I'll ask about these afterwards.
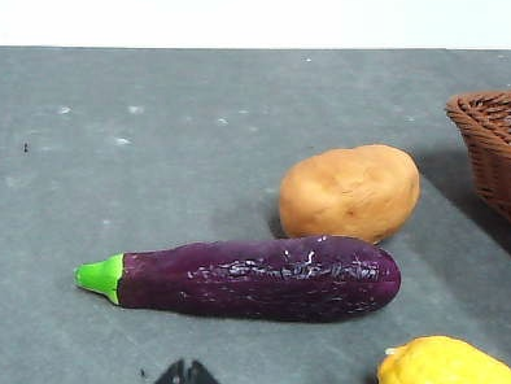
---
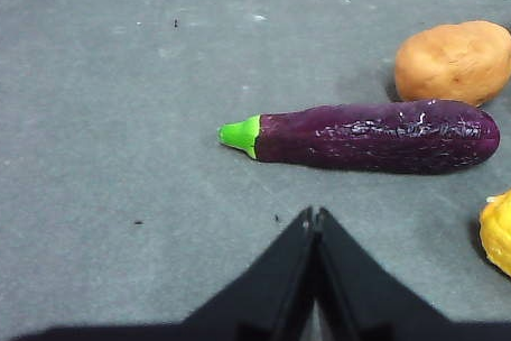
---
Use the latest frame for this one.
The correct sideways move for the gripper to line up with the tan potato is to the right.
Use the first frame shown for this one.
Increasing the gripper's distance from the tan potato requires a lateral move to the left.
